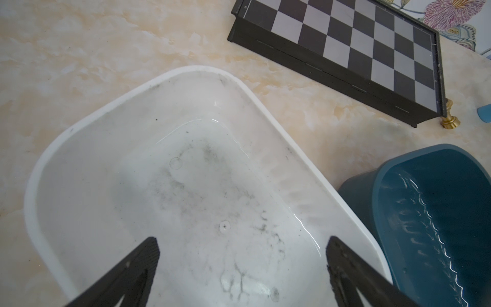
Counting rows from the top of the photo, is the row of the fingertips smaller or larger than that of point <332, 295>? Smaller
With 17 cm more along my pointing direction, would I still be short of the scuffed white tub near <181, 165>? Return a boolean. False
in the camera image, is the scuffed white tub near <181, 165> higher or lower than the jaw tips Higher
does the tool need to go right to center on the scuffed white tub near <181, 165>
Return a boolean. False
